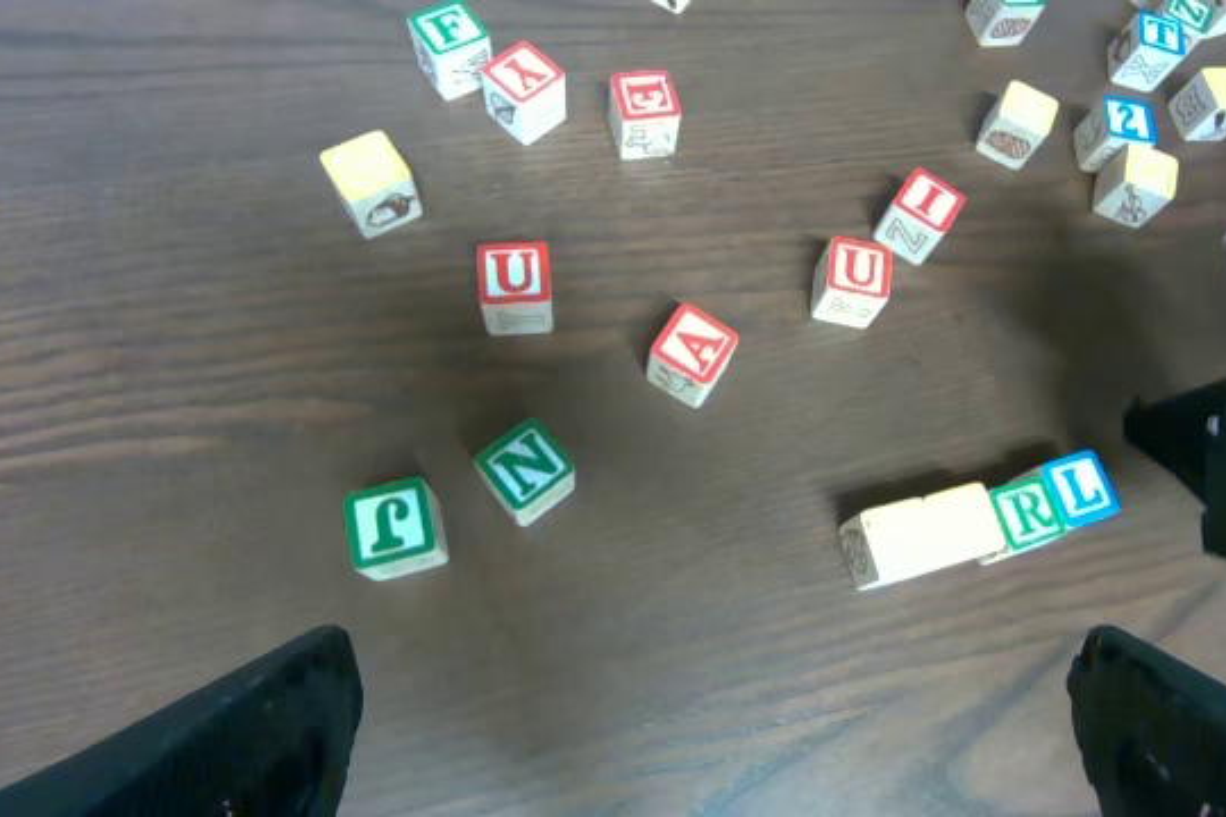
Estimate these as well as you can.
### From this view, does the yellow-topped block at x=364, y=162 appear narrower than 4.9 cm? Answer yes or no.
Yes.

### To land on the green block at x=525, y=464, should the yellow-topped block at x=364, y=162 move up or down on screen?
Down.

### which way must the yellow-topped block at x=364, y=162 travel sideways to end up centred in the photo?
Right.

